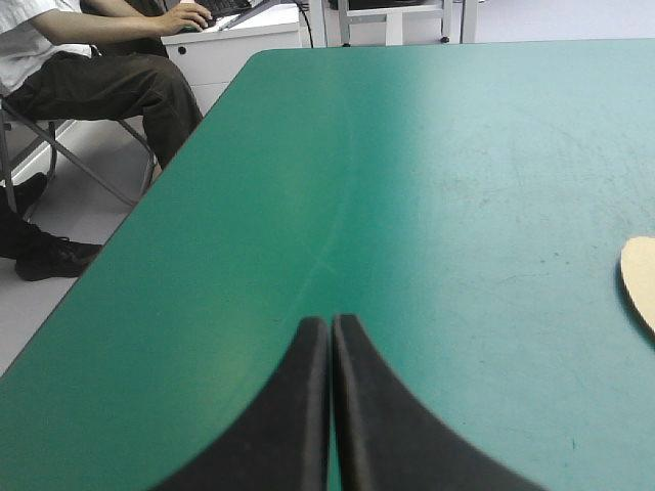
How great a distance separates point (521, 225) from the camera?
0.402m

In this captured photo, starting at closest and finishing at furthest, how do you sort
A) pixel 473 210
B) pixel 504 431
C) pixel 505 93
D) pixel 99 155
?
pixel 504 431 < pixel 473 210 < pixel 505 93 < pixel 99 155

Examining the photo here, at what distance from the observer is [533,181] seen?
0.446 m

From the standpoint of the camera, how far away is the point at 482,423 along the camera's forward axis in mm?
278

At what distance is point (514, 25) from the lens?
224.5 centimetres

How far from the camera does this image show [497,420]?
279 mm

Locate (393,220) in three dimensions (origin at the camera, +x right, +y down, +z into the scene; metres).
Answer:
(0.058, 0.000, 0.420)

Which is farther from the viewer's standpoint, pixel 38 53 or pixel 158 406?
pixel 38 53

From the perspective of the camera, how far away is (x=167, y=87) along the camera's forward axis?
145.7 centimetres

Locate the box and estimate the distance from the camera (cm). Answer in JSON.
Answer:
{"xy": [639, 281], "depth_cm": 34.6}

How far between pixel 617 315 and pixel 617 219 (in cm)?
10.2

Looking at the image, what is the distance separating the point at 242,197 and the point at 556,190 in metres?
0.274

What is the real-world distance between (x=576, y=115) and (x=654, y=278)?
0.782ft

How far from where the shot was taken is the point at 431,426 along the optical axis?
0.239 feet

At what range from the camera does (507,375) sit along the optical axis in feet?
0.982

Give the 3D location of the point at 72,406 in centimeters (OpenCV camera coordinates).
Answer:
(-15.2, 11.3, 30.9)

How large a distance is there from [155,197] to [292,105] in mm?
211

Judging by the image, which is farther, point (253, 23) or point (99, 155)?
point (99, 155)
